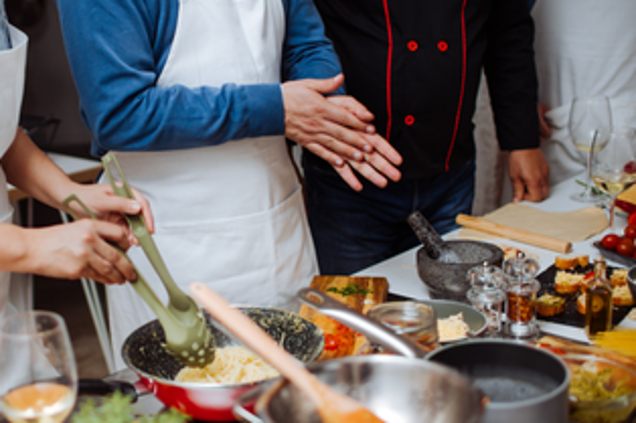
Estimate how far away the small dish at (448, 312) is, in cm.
140.8
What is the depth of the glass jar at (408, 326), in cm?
119.7
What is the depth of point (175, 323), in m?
1.12
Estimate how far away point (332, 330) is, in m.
1.52
